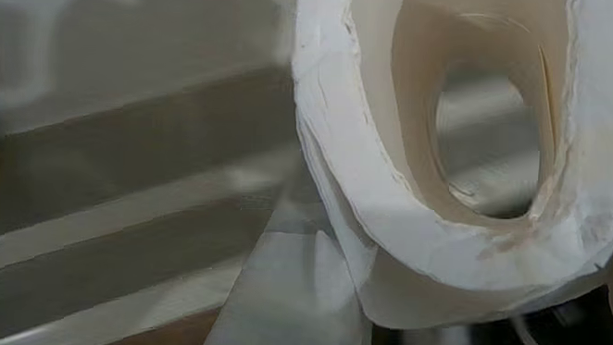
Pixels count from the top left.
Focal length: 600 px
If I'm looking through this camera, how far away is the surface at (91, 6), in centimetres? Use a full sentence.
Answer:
From where the picture was taken, the surface at (91, 6) is about 42.6 cm away.
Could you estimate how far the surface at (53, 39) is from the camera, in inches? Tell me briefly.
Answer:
The depth of the surface at (53, 39) is 17.0 in.
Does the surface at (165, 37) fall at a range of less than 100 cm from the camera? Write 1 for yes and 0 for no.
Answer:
1
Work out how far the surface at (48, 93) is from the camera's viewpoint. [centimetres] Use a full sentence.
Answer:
Relative to the camera, the surface at (48, 93) sits at a depth of 44.7 cm.
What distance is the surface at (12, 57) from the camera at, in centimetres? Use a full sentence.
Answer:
The surface at (12, 57) lies at roughly 43.6 cm from the camera.
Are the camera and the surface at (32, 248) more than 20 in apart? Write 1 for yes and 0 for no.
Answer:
0
